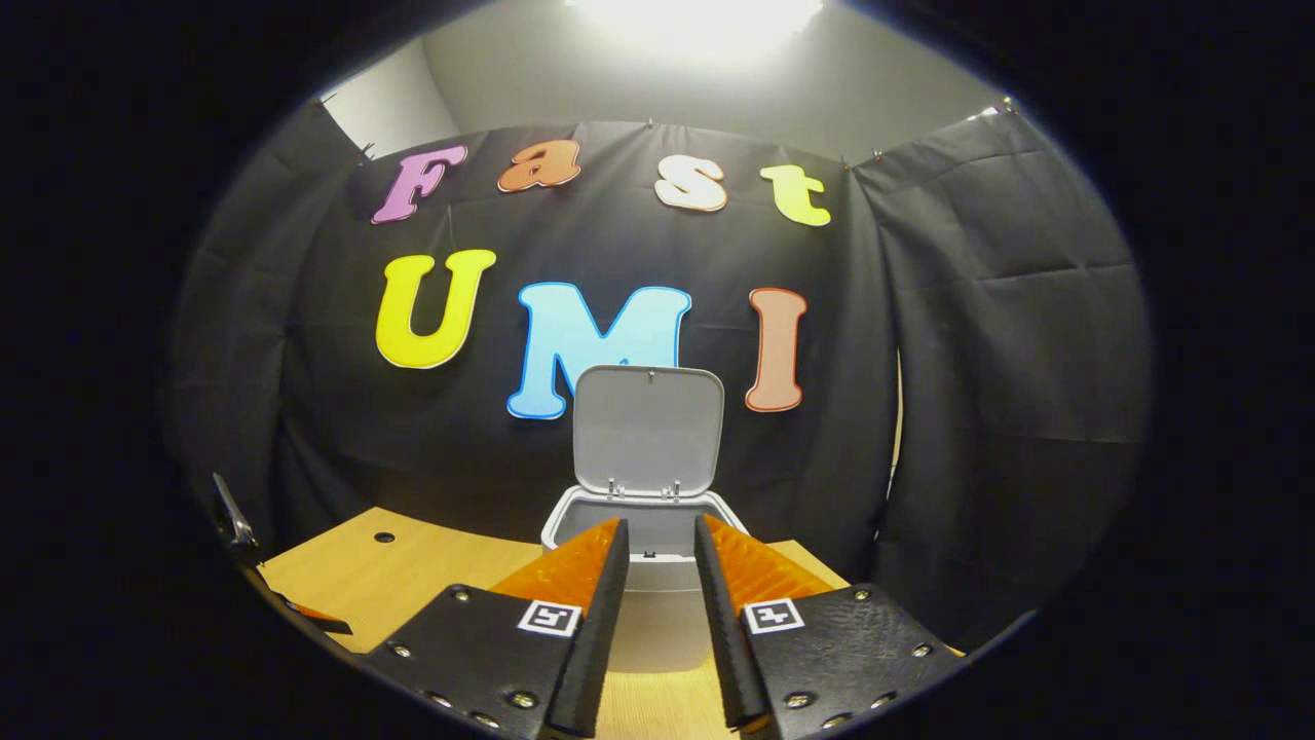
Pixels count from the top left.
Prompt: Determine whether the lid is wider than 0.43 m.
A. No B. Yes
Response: A

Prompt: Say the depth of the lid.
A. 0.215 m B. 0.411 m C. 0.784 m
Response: B

